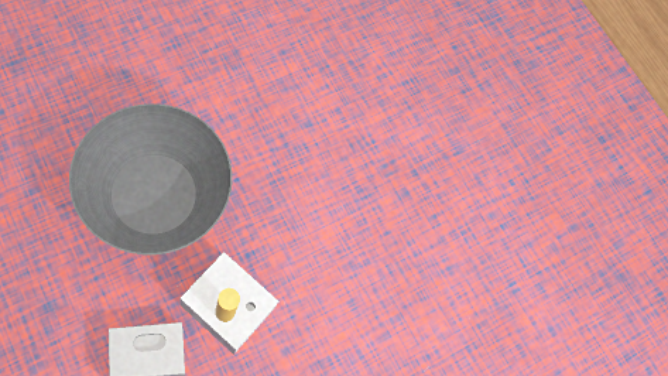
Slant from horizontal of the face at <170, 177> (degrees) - 0 degrees
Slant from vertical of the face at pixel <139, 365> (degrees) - 90 degrees
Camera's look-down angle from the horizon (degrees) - 67 degrees
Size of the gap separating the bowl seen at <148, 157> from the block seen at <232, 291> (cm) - 3 cm
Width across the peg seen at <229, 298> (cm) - 2 cm
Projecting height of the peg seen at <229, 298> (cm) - 6 cm
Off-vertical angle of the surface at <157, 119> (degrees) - 30 degrees
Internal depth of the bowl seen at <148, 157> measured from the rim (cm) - 5 cm
